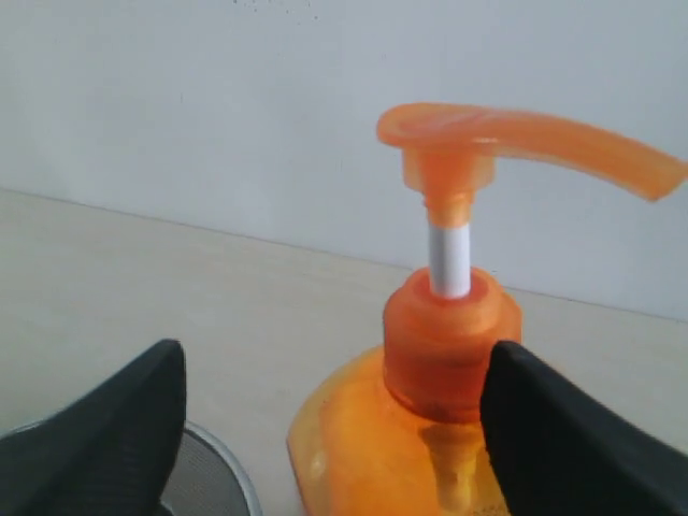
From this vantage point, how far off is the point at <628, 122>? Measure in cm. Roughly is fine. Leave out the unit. 41
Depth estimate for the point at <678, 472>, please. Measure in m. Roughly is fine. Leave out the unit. 0.07
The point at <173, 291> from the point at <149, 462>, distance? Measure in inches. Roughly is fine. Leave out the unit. 20
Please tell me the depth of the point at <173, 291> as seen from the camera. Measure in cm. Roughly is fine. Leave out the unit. 58
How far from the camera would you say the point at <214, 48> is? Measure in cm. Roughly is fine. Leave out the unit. 53
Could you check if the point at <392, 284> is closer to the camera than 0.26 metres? no
